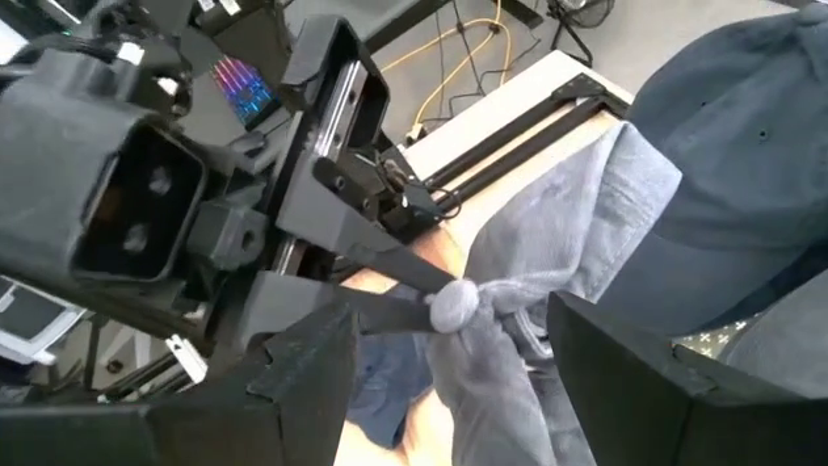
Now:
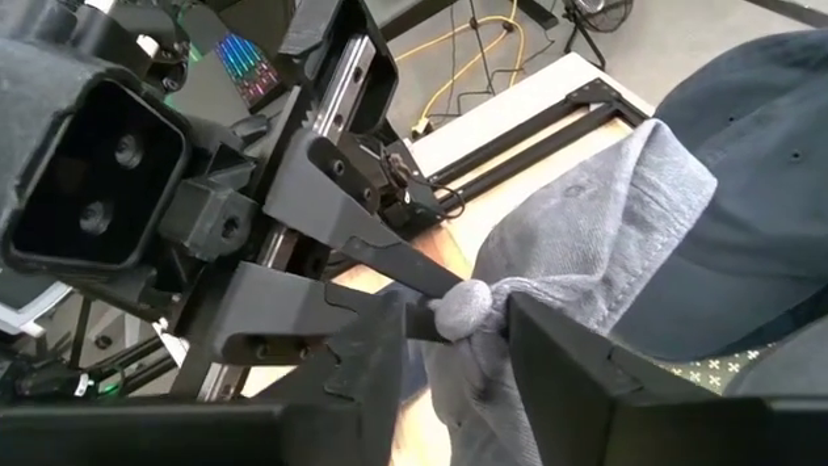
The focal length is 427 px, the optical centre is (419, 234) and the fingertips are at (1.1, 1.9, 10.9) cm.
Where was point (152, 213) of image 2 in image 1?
[179, 232]
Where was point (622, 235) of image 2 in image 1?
[596, 229]
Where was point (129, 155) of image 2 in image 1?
[160, 183]
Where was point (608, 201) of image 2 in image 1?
[580, 201]
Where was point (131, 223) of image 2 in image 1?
[164, 242]
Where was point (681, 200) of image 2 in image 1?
[649, 194]
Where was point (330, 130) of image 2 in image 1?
[330, 149]
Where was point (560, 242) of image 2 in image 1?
[539, 239]
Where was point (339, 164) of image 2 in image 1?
[340, 180]
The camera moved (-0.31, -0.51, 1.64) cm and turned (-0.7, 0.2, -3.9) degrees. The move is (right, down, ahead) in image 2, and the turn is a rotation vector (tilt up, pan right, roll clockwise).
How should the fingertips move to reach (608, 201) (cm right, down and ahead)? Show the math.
In image 1: (580, 201)
Lens distortion: small
Without the rotation = (580, 201) rotated by (0.7, -0.2, 3.9) degrees = (580, 207)
Parallax in x = 580 − 608 = -28 px
Pixels from centre = 580 − 419 = 161 px
Depth = (focal length × move right − pixels from centre × move ahead) ÷ parallax = (427 × (-0.31) − 161 × 1.64) ÷ (-28) = (-132.37 − 264.04) ÷ (-28) = -396.41 ÷ (-28) = 14.2 cm
Right of the camera = (x − centre x) × depth ÷ focal length = (608 − 419) × 14.2 ÷ 427 = 6.3 cm
Down from the camera = (y − centre y) × depth ÷ focal length = (201 − 234) × 14.2 ÷ 427 = -1.1 cm
From the fingertips = (right, down, depth) − fingertips = (6.3, -1.1, 14.2) − (1.1, 1.9, 10.9) = (5.2, -3.0, 3.3) cm
Is that point where the fingertips would close? no
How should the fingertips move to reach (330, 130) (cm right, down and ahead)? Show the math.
In image 1: (330, 149)
Lens distortion: small
Without the rotation = (330, 149) rotated by (0.7, -0.2, 3.9) degrees = (334, 138)
Parallax in y = 138 − 130 = 8 px, too small to triangulate
Depth ≈ 14.8 cm
Right of the camera = (x − centre x) × depth ÷ focal length = (330 − 419) × 14.8 ÷ 427 = -3.1 cm
Down from the camera = (y − centre y) × depth ÷ focal length = (130 − 234) × 14.8 ÷ 427 = -3.6 cm
From the fingertips = (right, down, depth) − fingertips = (-3.1, -3.6, 14.8) − (1.1, 1.9, 10.9) = (-4.2, -5.5, 3.9) cm
Is that point where the fingertips would close? no
